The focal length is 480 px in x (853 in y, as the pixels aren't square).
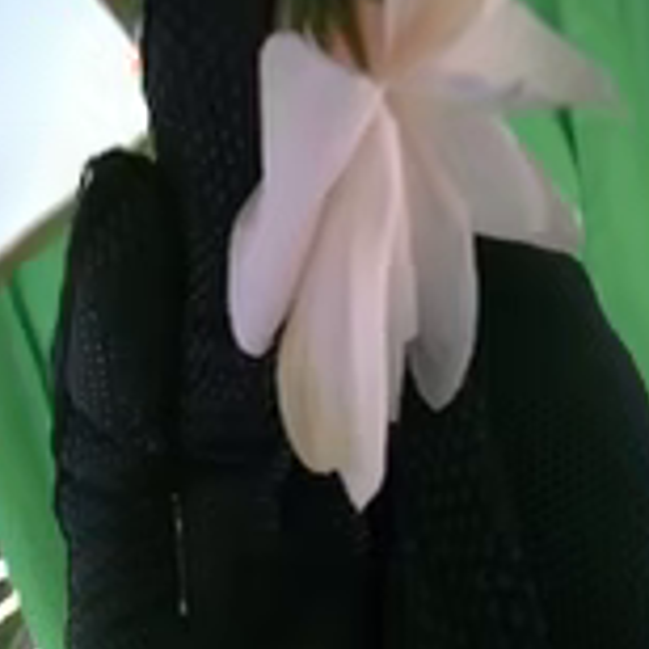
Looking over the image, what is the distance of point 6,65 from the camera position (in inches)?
6.64

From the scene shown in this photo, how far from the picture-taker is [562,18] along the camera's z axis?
119.6cm

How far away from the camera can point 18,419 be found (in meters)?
1.181

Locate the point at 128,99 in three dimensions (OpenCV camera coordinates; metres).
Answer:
(-0.114, -0.074, 0.268)

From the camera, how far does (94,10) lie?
7.04 inches

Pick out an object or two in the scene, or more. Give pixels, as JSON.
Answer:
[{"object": "pale pink flower", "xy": [364, 259]}]

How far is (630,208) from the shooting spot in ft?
4.019

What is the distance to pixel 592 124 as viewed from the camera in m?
1.209

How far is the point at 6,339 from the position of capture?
3.824 ft

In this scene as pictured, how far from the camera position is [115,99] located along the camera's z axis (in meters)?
0.258

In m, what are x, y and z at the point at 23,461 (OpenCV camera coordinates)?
(-0.793, 0.203, 1.186)

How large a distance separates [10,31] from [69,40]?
29mm
